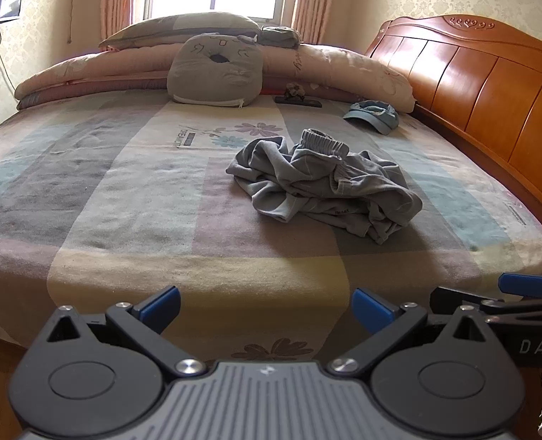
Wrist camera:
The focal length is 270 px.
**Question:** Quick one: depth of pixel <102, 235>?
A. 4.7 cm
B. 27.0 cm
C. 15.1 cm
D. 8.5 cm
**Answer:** B.

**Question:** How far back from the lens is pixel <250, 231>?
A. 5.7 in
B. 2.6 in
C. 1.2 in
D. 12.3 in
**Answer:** D.

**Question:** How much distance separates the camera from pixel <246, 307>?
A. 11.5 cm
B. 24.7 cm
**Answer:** B.

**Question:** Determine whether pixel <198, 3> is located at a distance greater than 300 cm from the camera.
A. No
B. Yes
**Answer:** A.

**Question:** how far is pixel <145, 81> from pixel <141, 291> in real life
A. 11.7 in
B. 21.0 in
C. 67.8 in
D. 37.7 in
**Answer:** D.

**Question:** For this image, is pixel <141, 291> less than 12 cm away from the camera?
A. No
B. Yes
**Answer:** A.

